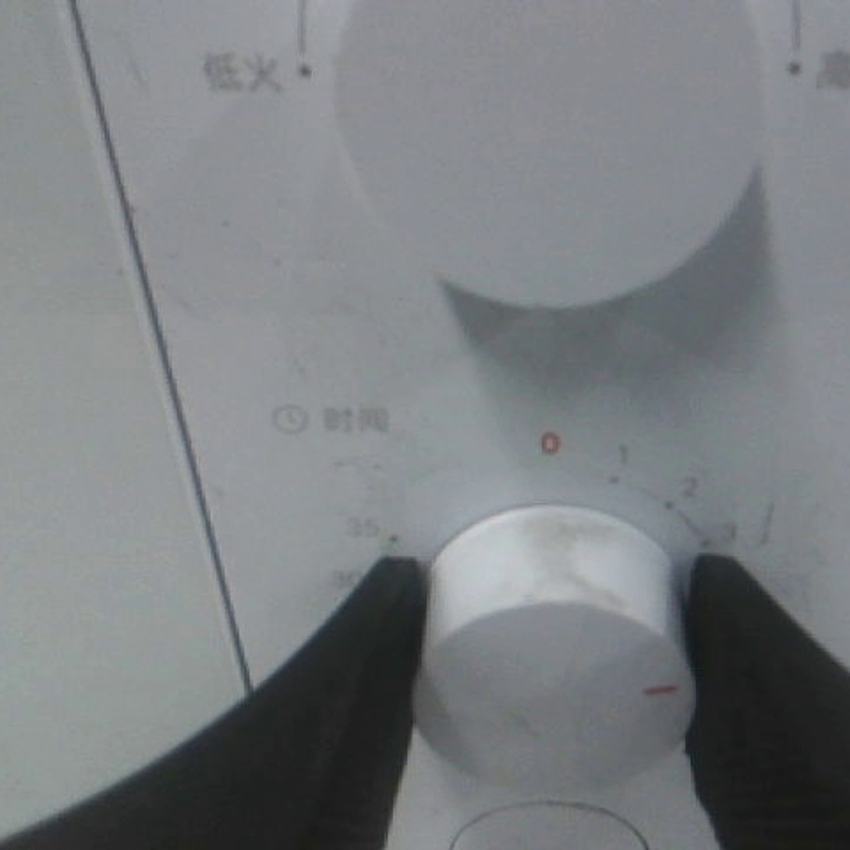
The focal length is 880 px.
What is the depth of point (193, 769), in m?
0.069
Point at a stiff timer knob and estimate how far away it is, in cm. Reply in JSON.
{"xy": [542, 647], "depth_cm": 10.6}
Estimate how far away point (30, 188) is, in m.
0.096
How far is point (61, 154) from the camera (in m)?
0.094
